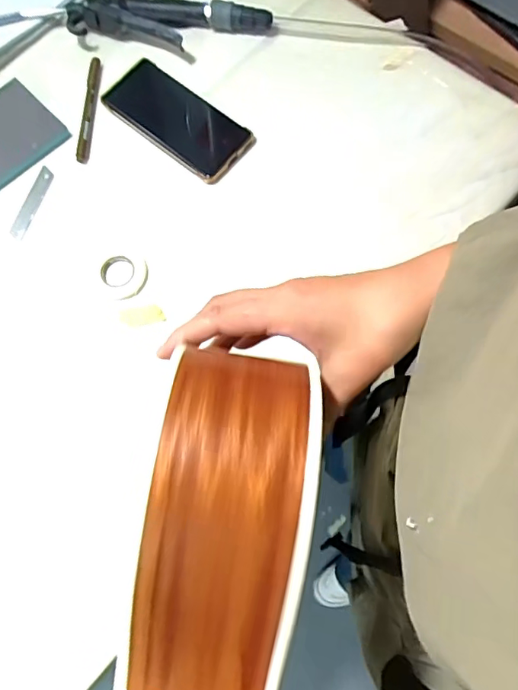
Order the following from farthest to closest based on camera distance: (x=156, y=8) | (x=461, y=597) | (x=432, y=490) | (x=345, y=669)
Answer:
(x=345, y=669) > (x=156, y=8) > (x=432, y=490) > (x=461, y=597)

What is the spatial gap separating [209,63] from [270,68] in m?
0.07

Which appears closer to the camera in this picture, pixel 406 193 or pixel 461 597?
pixel 461 597

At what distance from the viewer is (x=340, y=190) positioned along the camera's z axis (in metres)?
0.56

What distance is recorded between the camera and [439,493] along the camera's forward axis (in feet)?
0.78

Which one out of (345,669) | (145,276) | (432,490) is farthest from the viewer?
(345,669)

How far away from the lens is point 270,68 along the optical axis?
583 mm

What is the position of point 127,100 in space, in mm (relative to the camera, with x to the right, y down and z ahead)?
(-144, -268, 562)

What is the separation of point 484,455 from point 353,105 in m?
0.47

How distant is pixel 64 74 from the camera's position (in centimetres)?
58.9

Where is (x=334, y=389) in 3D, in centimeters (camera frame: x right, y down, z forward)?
(4.0, 2.4, 27.3)

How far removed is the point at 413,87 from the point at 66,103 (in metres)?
0.39

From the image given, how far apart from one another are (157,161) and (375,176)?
23.8cm

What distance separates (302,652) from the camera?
1.07m

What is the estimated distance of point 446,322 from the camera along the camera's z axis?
0.25 meters

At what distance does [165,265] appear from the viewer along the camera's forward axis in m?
0.52

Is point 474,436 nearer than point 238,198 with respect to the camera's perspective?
Yes

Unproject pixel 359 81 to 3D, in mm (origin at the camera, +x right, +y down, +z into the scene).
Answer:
(114, -298, 579)

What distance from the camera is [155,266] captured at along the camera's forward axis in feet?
1.70

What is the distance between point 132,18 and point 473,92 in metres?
0.40

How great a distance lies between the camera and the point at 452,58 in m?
0.62

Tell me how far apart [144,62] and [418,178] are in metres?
0.34

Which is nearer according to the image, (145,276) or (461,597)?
(461,597)
